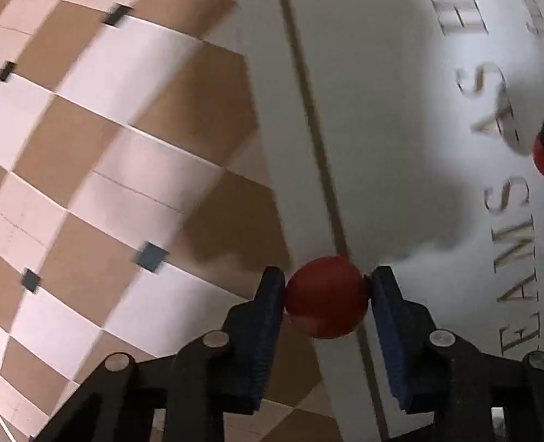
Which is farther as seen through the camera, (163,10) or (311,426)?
(311,426)

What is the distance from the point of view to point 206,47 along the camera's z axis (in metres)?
0.138

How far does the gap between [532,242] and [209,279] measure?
0.168 metres

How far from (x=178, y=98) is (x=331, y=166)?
0.250 ft

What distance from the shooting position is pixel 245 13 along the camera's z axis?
0.135m

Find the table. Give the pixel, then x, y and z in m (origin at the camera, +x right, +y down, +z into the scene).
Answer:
[378,46], at (0.048, -0.081, 0.134)

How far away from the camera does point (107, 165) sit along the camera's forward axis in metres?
0.146

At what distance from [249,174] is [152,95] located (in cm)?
6.0

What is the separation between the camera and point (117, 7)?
13.6 cm

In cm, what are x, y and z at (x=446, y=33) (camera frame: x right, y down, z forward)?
(8.5, -9.4, 13.2)

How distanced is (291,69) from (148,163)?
0.254 ft

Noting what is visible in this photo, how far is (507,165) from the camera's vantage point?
0.138m

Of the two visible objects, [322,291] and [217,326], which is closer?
[322,291]

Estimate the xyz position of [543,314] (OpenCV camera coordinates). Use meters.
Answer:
(0.158, 0.062, 0.145)

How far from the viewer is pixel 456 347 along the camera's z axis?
0.067 metres

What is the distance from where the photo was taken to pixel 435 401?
61 millimetres

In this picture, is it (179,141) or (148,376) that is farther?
(179,141)

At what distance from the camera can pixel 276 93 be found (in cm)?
13.9
